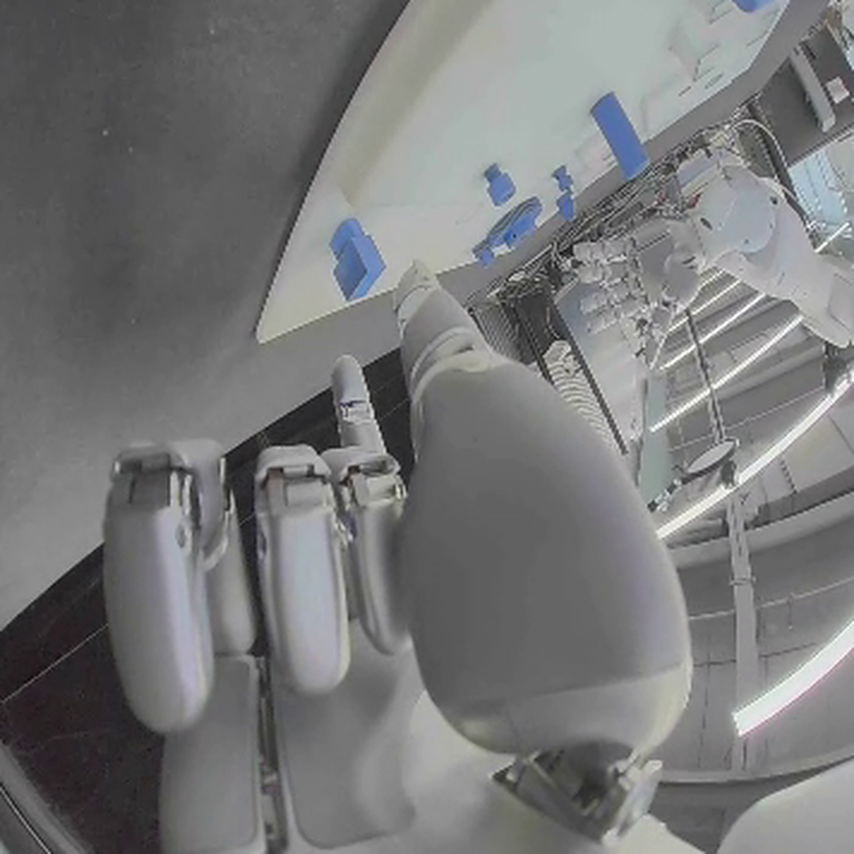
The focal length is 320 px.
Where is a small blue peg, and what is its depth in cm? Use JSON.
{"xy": [353, 257], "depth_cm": 13.4}
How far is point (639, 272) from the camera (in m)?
0.36
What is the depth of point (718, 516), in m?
2.54
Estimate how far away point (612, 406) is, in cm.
71.1
